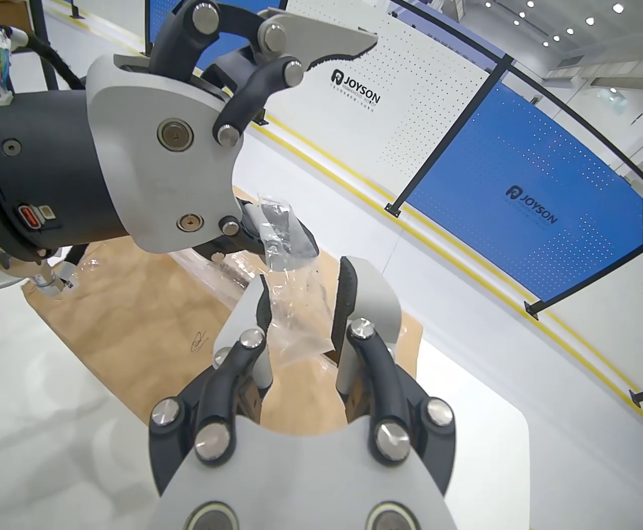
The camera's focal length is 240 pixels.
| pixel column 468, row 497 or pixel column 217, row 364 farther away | Pixel column 468, row 497 |
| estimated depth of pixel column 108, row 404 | 27.8 cm |
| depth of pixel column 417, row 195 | 196.5 cm |
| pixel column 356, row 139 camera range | 193.0 cm |
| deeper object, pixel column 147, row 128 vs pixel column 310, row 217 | Pixel column 310, row 217 |
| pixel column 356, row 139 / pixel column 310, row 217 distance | 87.5 cm |
